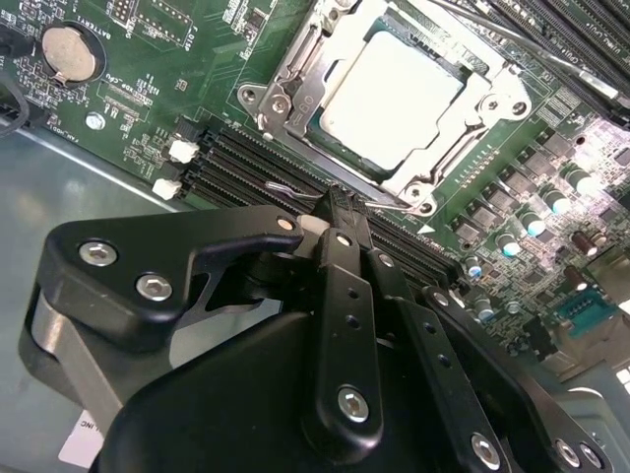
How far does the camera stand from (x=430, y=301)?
0.377ft

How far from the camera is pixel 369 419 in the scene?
0.061 metres

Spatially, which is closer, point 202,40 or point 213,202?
point 202,40

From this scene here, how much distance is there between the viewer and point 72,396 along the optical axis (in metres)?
0.075

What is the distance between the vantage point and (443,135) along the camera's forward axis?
0.519ft

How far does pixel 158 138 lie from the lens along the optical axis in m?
0.172

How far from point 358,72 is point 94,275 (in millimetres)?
117

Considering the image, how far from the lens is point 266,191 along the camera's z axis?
18.1cm

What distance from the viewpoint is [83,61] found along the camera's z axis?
5.88 inches

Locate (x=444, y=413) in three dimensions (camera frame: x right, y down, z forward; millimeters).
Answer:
(23, 32, 69)

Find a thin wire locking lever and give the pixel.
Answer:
[280, 186]

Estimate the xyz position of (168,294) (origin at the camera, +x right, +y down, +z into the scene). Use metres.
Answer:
(-0.026, 0.011, 0.070)

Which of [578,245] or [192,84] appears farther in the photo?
[578,245]

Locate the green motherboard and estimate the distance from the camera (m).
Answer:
[177,58], 0.153 m

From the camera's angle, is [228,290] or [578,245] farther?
[578,245]

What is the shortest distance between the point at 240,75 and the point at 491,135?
0.348ft

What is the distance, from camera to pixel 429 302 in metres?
0.114

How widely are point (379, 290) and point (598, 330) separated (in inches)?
6.43

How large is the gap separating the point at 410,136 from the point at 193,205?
0.106 meters

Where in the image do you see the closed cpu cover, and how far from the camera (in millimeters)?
(294,74), 148 millimeters
